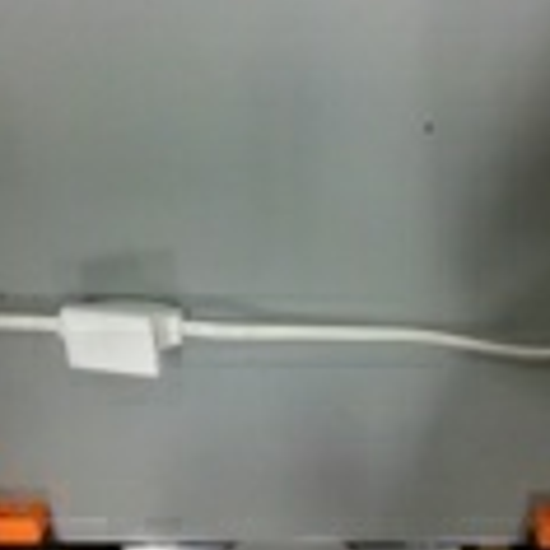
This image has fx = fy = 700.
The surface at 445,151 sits 31.4 centimeters from the camera.
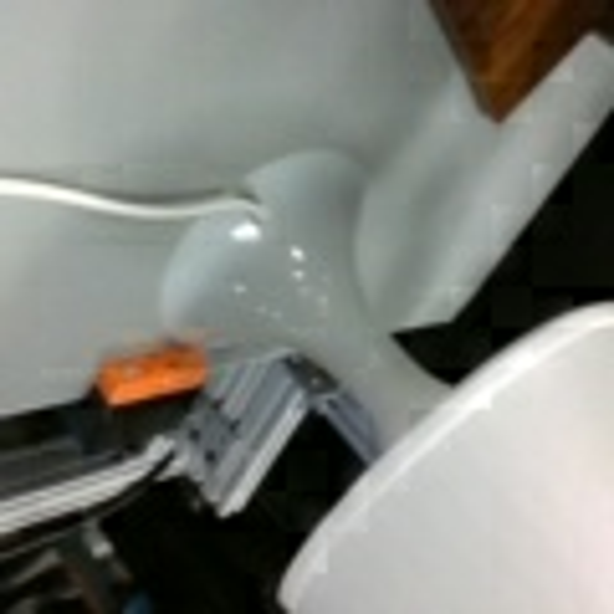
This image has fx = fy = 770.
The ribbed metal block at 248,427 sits 71.8 centimeters from the camera.
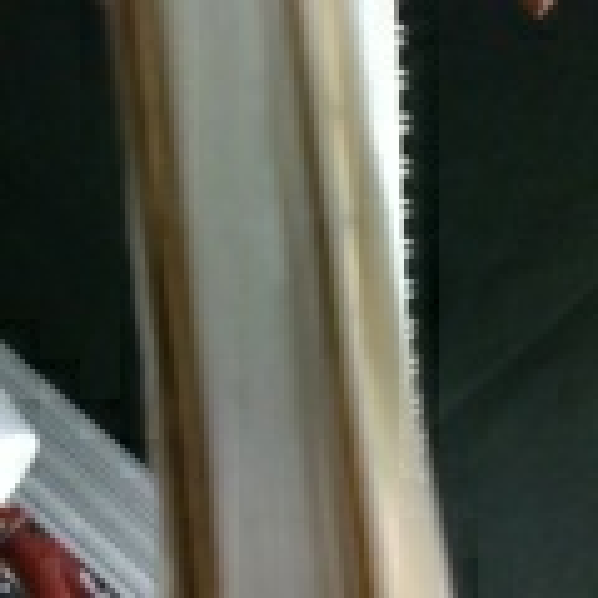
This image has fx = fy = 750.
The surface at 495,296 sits 48.2 centimeters from the camera.
